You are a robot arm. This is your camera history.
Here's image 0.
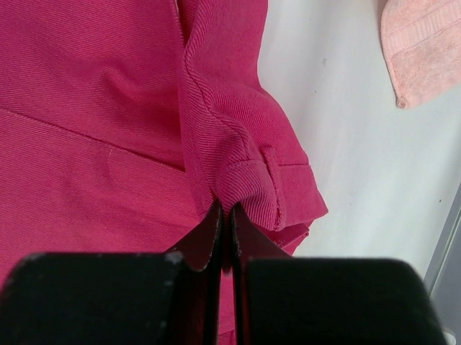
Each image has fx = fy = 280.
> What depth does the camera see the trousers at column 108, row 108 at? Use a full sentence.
The trousers at column 108, row 108 have a depth from the camera of 21.8 cm.
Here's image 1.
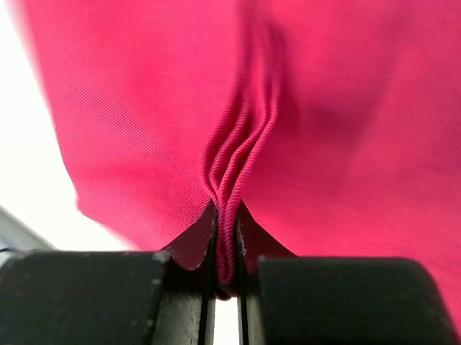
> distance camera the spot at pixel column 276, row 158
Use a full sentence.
The depth of the spot at pixel column 276, row 158 is 16.1 cm.
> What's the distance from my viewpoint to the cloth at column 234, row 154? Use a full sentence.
The camera depth at the cloth at column 234, row 154 is 14.0 cm.
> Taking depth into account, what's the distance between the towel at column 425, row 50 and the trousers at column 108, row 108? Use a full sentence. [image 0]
In the real scene, the towel at column 425, row 50 and the trousers at column 108, row 108 are separated by 31.2 cm, point to point.
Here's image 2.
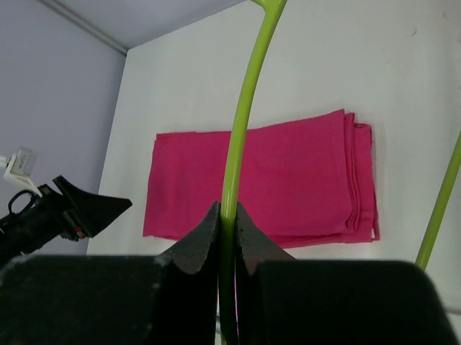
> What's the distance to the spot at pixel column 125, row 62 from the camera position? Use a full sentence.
The distance from the camera to the spot at pixel column 125, row 62 comes out to 92.2 cm.
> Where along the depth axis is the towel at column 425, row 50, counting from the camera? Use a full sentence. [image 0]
The distance from the camera to the towel at column 425, row 50 is 28.7 cm.
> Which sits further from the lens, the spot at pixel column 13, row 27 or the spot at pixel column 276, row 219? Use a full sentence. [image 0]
Comparing the spot at pixel column 276, row 219 with the spot at pixel column 13, row 27, the object at greater depth is the spot at pixel column 13, row 27.
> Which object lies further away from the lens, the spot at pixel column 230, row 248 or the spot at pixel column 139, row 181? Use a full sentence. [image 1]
Measured from the camera, the farther of the spot at pixel column 230, row 248 and the spot at pixel column 139, row 181 is the spot at pixel column 139, row 181.
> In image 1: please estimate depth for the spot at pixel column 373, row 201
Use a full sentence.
The distance between the lens and the spot at pixel column 373, row 201 is 16.0 cm.
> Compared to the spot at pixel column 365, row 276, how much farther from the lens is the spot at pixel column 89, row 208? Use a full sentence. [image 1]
Relative to the spot at pixel column 365, row 276, the spot at pixel column 89, row 208 is further back by 17.0 cm.
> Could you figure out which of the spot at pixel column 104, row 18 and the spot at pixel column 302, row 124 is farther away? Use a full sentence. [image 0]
Depth comparison of the spot at pixel column 104, row 18 and the spot at pixel column 302, row 124: the farther is the spot at pixel column 302, row 124.
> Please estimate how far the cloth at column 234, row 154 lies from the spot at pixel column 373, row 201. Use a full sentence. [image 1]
The 3D distance between the cloth at column 234, row 154 and the spot at pixel column 373, row 201 comes to 8.6 cm.
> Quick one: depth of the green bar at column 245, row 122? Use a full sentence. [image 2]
From where the picture was taken, the green bar at column 245, row 122 is about 11.6 cm away.
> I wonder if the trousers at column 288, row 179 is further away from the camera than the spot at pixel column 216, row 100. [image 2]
No
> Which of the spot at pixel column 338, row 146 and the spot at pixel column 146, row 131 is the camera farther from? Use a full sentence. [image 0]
Of the spot at pixel column 338, row 146 and the spot at pixel column 146, row 131, the one with the larger depth is the spot at pixel column 338, row 146.
